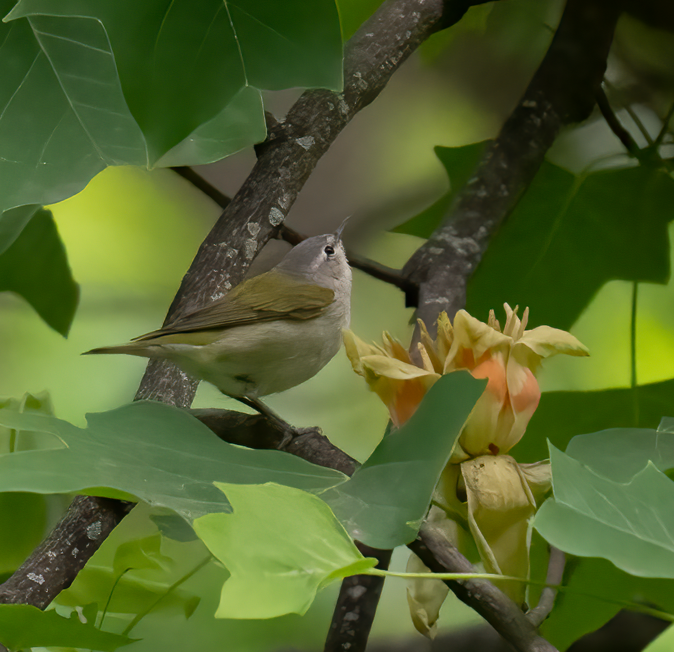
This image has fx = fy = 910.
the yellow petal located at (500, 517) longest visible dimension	2 inches.
